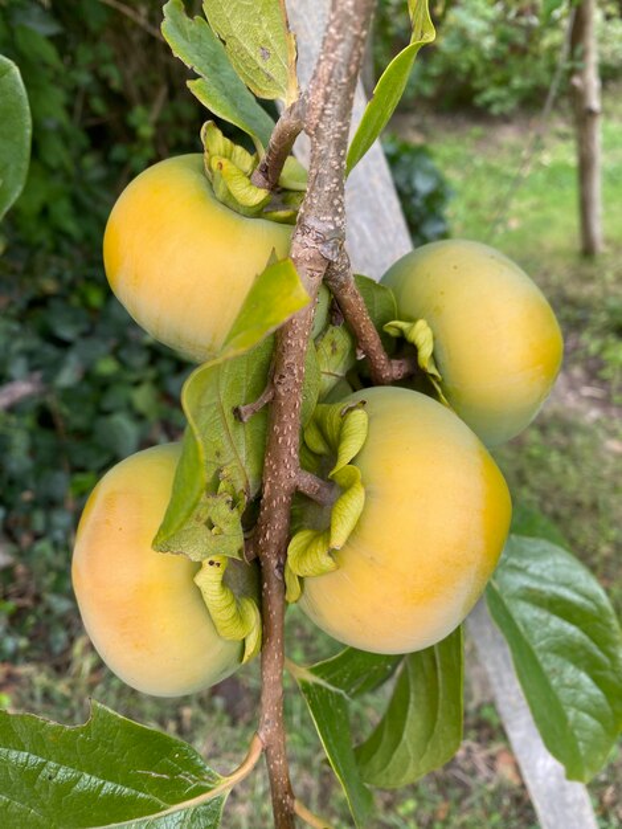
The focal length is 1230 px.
Q: How far does the ripening persimmon seen at (412, 529) sit from the fruit stem seen at (364, 325)?
A: 11.3 cm
B: 6.8 cm
A: B
Q: What's the depth to the fruit stem seen at (364, 325)?
A: 18.6 cm
B: 4.6 cm
C: 9.2 cm
D: 37.5 cm
A: D
Q: So how far away from us is the ripening persimmon seen at (412, 529) in this picture?
A: 9.0 cm
B: 67.3 cm
C: 17.6 cm
D: 34.4 cm
A: D
Q: What's the depth to the green sepal seen at (229, 605)?
A: 36.1 cm
B: 15.2 cm
C: 23.4 cm
A: A
Q: What distance is the cluster of fruit seen at (395, 461) from the camera at?
A: 130.7 cm
B: 67.6 cm
C: 252.8 cm
D: 35.0 cm
A: D
Q: How far does point (226, 436) lie from the point of view of this shot?
A: 17.5 cm
B: 4.5 cm
C: 34.5 cm
D: 8.9 cm
A: C
Q: Straight-line distance, the persimmon calyx seen at (351, 499) to the cluster of fruit seen at (395, 461)?
A: 1.7 cm
B: 3.3 cm
A: A
Q: What depth would a depth sensor at the camera report for the persimmon calyx seen at (351, 499)?
A: 34.4 cm
B: 66.8 cm
A: A
